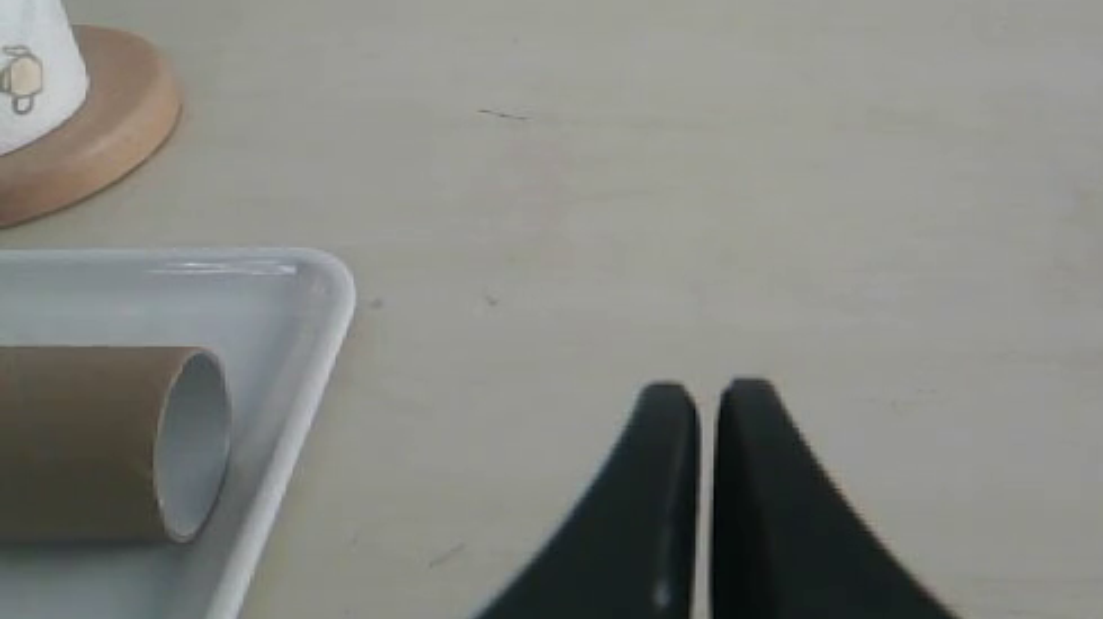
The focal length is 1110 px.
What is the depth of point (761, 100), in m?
0.49
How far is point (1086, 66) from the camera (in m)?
0.51
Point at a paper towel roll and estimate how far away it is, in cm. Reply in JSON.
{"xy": [41, 70], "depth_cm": 42.9}
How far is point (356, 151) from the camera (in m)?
0.46
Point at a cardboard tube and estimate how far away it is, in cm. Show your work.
Position in the image: (113, 431)
Edge pixels: (114, 347), (114, 539)
Span in the image = 539 - 347 = 192 px
Actual span: about 5.0 cm
Depth = focal length * actual span / span in the image = 1110 * 5.0 / 192 = 28.9 cm
